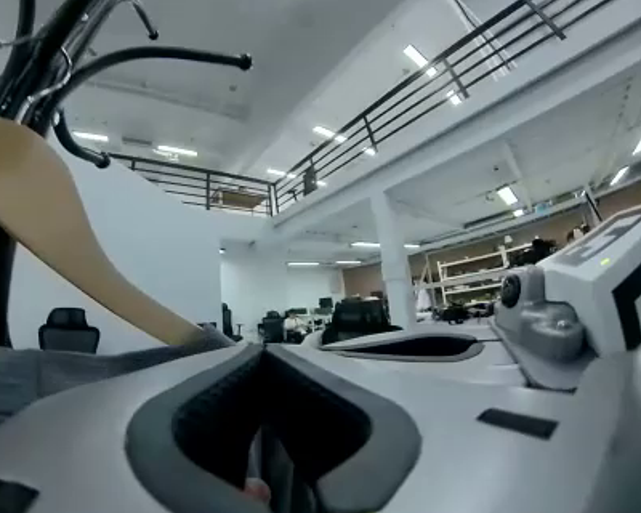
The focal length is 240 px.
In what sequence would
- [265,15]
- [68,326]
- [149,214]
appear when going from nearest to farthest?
[68,326] → [149,214] → [265,15]

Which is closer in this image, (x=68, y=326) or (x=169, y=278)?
(x=68, y=326)

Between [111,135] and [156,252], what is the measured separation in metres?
5.02

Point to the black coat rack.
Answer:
(55,58)

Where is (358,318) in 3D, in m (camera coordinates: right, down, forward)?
(0.254, 0.407, 1.630)

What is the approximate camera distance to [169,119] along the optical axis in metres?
4.39

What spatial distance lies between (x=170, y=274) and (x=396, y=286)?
253.5cm

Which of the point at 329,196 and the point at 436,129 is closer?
the point at 436,129

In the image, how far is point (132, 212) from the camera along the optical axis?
1.83m

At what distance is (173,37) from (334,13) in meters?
2.86

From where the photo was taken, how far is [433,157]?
2767 mm

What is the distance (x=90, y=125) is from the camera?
11.901ft

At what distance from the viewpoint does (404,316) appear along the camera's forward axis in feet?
9.42

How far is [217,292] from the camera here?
95.84 inches

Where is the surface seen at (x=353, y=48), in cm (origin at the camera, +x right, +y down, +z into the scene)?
(80.7, -376.1, 363.0)

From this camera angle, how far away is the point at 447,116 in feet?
8.23

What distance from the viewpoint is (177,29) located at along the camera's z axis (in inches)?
102.32

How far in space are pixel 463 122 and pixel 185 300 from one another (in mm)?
3559
